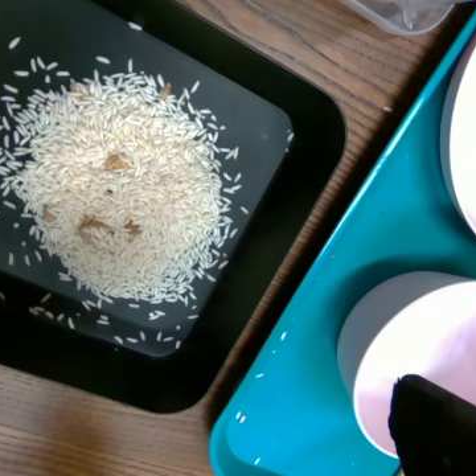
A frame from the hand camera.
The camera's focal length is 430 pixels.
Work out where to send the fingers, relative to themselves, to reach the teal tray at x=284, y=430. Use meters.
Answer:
Right by 0.068 metres; down by 0.180 metres; forward by 0.140 metres
